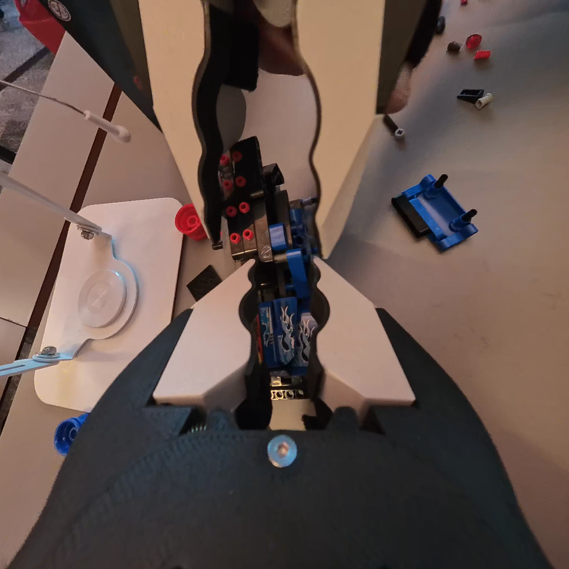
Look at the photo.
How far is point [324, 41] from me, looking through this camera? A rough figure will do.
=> That's 3 in.
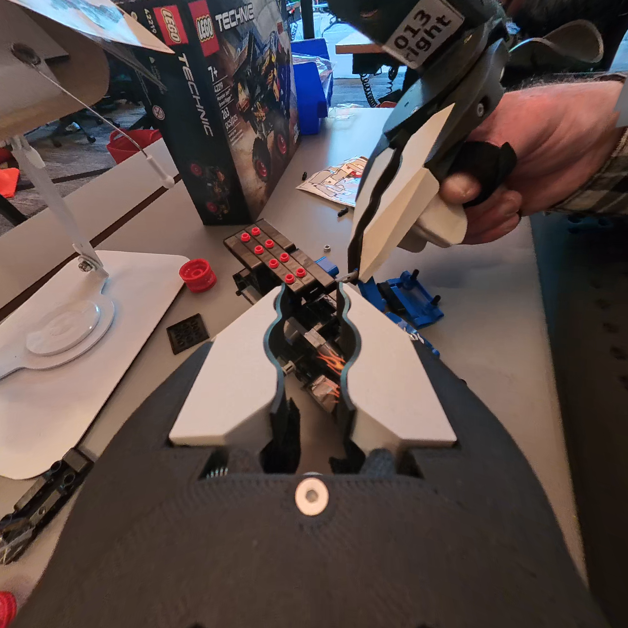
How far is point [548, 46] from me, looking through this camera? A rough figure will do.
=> That's 14 in.
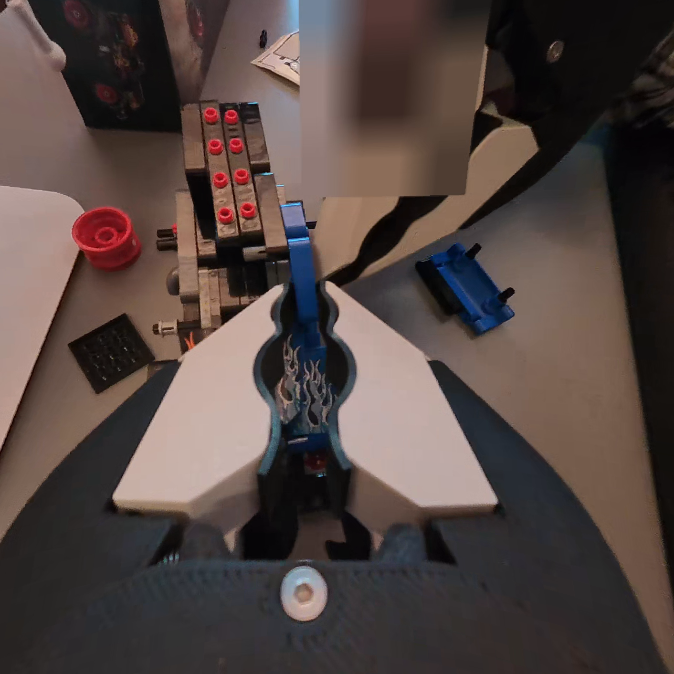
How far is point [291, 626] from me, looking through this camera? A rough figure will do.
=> That's 2 in.
